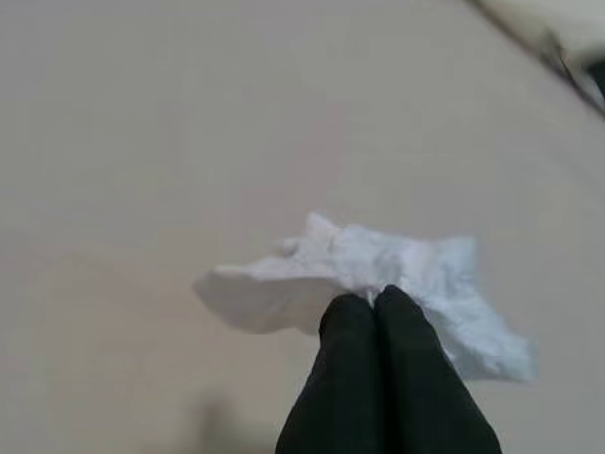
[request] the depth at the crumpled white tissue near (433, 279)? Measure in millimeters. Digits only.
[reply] 117
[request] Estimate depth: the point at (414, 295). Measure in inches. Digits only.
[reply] 4.5
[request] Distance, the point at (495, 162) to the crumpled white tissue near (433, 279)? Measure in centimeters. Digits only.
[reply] 30.7
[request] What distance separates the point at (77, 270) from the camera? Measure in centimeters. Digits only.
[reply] 26.5
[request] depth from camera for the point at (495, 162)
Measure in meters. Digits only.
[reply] 0.396
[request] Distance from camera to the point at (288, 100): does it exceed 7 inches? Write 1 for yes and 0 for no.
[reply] 1
